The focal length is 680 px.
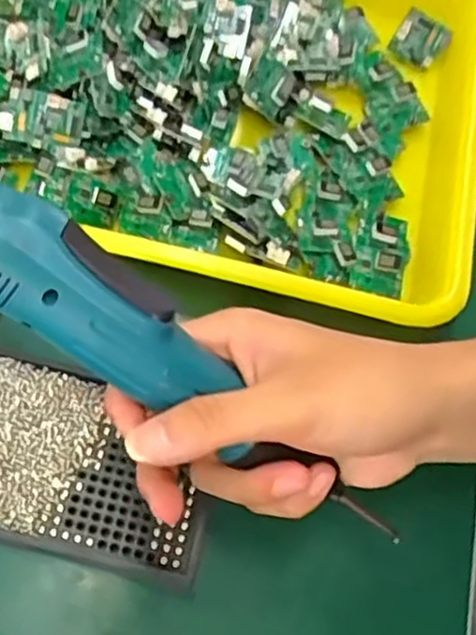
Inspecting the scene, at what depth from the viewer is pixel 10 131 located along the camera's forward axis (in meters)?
0.377

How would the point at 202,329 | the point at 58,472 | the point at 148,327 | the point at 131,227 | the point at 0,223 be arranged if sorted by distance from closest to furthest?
1. the point at 0,223
2. the point at 148,327
3. the point at 202,329
4. the point at 58,472
5. the point at 131,227

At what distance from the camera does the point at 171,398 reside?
0.255 metres

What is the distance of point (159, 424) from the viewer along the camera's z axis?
247 millimetres

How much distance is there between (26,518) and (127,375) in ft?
0.340

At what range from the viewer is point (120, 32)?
0.409 m

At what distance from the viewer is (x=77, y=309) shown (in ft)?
0.777

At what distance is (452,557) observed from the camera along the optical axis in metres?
0.344

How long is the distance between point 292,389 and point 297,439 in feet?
0.061

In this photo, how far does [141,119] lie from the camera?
0.397 metres

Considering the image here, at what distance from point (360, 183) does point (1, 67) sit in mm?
218

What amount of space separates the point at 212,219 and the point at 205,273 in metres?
0.037

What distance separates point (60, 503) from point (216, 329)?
115 millimetres

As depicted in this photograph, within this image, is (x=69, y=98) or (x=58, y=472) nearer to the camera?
(x=58, y=472)

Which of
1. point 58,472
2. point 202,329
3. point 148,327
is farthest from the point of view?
point 58,472

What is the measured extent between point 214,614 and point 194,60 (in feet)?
0.995

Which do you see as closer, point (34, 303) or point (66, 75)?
point (34, 303)

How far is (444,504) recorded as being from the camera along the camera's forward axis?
0.350 metres

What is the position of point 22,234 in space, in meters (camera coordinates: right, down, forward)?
(-0.072, -0.027, 0.223)

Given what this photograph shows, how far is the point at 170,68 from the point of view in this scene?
0.408 metres

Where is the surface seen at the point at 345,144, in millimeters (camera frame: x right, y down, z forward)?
(59, -97, 420)

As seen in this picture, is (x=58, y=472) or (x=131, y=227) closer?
(x=58, y=472)

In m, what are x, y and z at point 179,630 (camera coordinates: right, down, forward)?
(-0.031, 0.166, 0.345)
